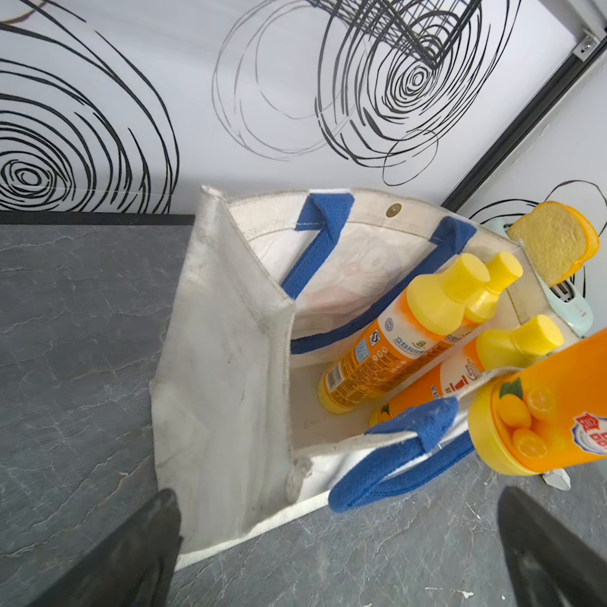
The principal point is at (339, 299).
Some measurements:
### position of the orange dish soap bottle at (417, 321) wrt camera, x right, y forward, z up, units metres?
[0.067, 0.286, -0.011]

